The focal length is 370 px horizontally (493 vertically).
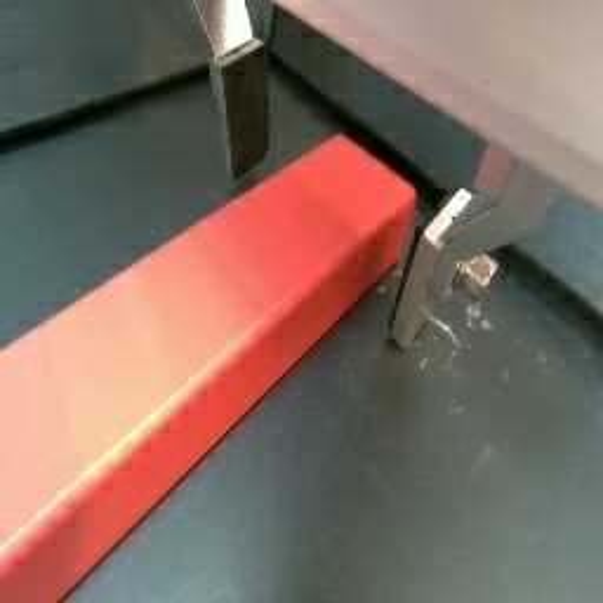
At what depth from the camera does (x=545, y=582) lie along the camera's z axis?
9.4 centimetres

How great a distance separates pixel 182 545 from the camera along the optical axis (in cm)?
9.3

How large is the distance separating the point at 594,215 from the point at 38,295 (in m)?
0.202

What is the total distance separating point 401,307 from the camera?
125mm

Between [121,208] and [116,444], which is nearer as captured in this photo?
[116,444]

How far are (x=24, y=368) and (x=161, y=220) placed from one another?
0.261 feet

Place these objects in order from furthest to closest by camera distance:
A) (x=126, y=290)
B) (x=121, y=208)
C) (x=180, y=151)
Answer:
(x=180, y=151) > (x=121, y=208) > (x=126, y=290)

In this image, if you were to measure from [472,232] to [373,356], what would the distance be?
45mm

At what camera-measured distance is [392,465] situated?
107 millimetres

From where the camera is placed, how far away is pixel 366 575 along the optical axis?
0.303ft

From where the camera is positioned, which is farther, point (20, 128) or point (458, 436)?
point (20, 128)

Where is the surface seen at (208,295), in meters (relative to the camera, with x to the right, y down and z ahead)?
(-0.024, -0.002, 0.102)

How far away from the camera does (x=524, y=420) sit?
11.7 centimetres

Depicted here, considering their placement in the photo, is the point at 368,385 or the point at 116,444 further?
the point at 368,385

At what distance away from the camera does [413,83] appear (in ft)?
0.230

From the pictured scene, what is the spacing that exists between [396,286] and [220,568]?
3.79 inches

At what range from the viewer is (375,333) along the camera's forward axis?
132mm

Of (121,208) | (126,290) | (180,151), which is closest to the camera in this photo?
(126,290)

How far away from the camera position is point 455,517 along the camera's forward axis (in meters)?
0.101

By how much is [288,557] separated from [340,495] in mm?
19

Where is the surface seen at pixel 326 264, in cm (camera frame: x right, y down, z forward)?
(1.0, -0.9, 11.2)

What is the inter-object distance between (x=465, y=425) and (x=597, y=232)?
7.4 centimetres

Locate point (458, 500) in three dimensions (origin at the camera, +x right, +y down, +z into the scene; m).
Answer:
(0.046, 0.042, 0.103)
